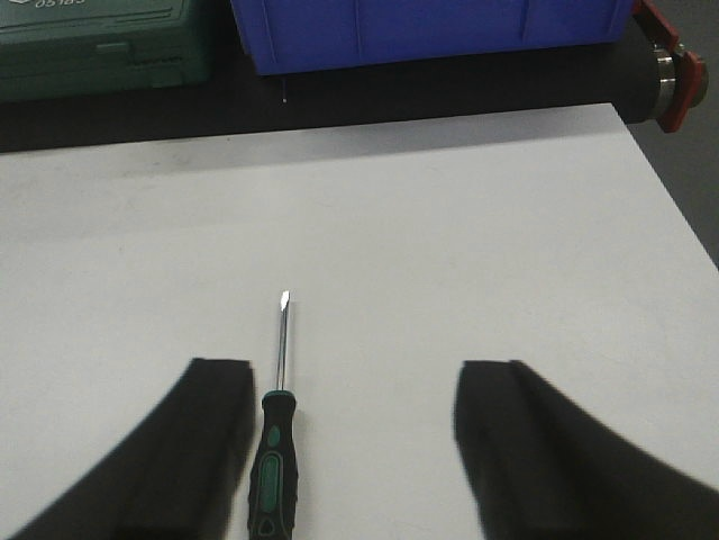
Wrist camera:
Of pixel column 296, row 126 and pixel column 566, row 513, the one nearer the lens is pixel column 566, row 513.
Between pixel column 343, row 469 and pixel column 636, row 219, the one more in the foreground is pixel column 343, row 469.
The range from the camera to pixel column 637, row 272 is 48.9 centimeters.
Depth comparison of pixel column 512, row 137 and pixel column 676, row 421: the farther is pixel column 512, row 137.
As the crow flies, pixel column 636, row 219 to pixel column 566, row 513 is 51.9 centimeters.
